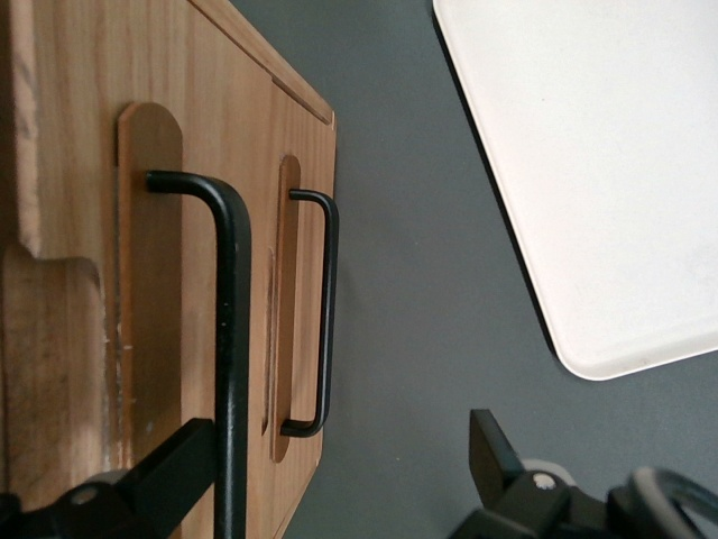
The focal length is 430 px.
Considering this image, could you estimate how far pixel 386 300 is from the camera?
413 mm

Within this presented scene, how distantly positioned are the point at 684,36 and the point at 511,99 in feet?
0.453

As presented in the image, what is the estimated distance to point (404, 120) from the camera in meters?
0.388

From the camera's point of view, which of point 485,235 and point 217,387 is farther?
point 485,235

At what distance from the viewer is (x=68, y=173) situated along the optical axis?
0.114 m

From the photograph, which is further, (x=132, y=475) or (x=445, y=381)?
(x=445, y=381)

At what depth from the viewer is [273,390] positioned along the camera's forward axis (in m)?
0.281

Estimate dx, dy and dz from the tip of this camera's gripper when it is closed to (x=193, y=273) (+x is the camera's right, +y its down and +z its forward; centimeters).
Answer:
(-5.9, -5.2, 1.8)

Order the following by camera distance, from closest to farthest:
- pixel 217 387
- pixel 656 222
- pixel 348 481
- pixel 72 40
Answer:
1. pixel 72 40
2. pixel 217 387
3. pixel 656 222
4. pixel 348 481

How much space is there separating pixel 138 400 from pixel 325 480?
35.5 cm

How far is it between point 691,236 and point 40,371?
0.438 metres

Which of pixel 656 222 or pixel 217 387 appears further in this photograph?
pixel 656 222

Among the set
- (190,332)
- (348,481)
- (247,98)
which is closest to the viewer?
(190,332)

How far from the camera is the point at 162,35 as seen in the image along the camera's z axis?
14.7 cm

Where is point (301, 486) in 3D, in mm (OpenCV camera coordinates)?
(-54, 187, 371)

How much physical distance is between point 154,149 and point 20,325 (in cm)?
6.7

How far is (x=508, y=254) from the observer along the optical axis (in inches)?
15.22

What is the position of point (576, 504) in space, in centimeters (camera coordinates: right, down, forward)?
(4.6, 5.1, 9.3)

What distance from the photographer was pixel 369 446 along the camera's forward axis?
43.5 centimetres

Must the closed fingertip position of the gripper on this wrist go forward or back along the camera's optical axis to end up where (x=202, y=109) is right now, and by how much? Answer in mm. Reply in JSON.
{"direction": "forward", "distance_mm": 19}

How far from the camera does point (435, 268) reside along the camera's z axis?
1.313ft

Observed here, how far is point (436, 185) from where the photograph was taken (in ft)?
1.280

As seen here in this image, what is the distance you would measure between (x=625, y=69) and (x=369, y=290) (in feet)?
0.938

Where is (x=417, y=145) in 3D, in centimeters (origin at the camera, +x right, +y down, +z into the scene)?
(4.8, -11.2, 38.9)

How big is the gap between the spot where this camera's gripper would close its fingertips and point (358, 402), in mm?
288

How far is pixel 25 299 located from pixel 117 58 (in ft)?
0.243

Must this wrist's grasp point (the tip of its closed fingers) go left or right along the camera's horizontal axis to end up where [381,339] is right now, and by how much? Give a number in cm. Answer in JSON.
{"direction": "right", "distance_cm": 2.7}
